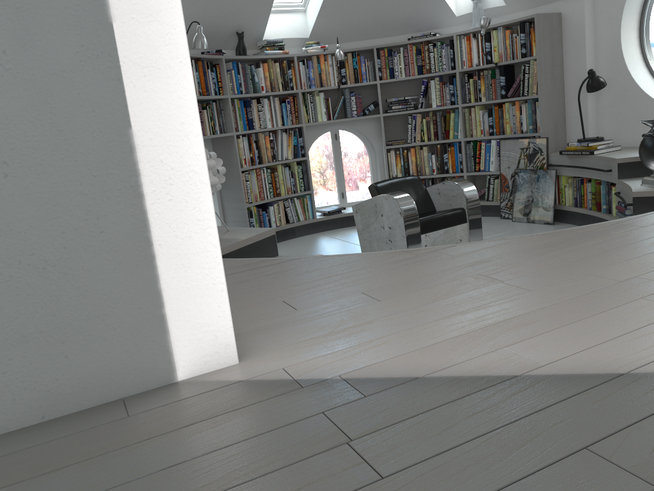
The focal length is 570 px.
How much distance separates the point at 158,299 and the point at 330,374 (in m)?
0.46

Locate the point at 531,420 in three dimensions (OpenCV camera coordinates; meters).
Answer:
(0.38, 0.36, 1.06)

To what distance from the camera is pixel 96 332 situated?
4.35 ft

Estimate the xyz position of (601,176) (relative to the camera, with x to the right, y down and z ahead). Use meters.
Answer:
(2.43, -0.46, 5.01)

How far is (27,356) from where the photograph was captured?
4.16 feet

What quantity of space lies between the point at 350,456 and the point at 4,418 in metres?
0.80

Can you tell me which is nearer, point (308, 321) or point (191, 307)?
point (191, 307)

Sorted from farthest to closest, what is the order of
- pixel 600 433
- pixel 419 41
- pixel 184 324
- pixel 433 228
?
pixel 419 41
pixel 433 228
pixel 184 324
pixel 600 433

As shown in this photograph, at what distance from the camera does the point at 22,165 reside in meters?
1.22

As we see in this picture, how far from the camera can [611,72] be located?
542 centimetres

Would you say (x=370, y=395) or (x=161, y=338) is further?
(x=161, y=338)

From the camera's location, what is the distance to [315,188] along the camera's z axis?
3326 centimetres

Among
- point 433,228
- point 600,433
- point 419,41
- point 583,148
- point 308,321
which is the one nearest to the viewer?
point 600,433

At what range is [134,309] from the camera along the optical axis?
136cm

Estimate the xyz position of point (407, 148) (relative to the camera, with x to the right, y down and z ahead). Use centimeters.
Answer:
(97, -97, 685)

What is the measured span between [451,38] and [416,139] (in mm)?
1188

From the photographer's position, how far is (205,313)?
1.44 metres

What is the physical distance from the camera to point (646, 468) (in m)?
0.89

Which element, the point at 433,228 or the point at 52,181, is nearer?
the point at 52,181

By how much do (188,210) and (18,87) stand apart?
444 mm

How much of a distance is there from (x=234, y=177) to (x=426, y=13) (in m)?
2.84

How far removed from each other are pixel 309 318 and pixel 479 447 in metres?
0.84

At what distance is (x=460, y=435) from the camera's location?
1044mm
